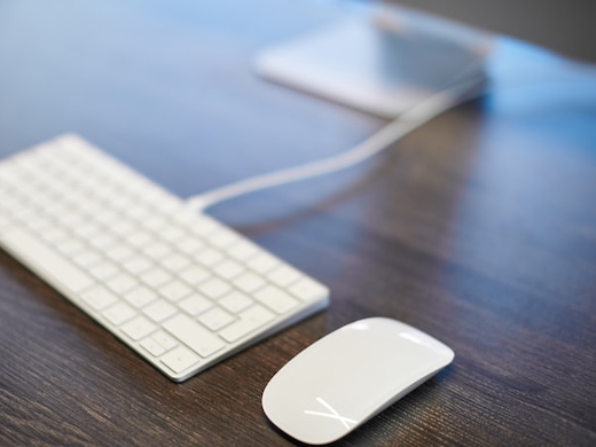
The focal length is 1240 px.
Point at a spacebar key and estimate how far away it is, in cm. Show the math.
Location: (44, 260)
Edges: (0, 235), (87, 285)
Size in pixels = sqrt((87 - 0)^2 + (285 - 235)^2) = 100 px
Physical size ≈ 5.5 cm
Distance from the camera = focal length * physical size / size in pixels = 1240 * 5.5 / 100 = 68.2 cm
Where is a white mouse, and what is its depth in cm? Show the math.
Location: (350, 377)
Edges: (267, 416), (434, 338)
Size in pixels = sqrt((434 - 267)^2 + (416 - 338)^2) = 184 px
Physical size ≈ 8.8 cm
Distance from the camera = focal length * physical size / size in pixels = 1240 * 8.8 / 184 = 59.3 cm
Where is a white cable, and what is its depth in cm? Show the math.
Location: (349, 155)
Edges: (197, 210), (479, 91)
Size in pixels = sqrt((479 - 197)^2 + (210 - 91)^2) = 306 px
Physical size ≈ 20.0 cm
Distance from the camera = focal length * physical size / size in pixels = 1240 * 20.0 / 306 = 81.0 cm
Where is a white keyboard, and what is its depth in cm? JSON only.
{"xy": [134, 255], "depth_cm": 67.9}
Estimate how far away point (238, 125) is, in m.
0.840
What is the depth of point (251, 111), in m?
0.857
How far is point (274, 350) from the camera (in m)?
0.627
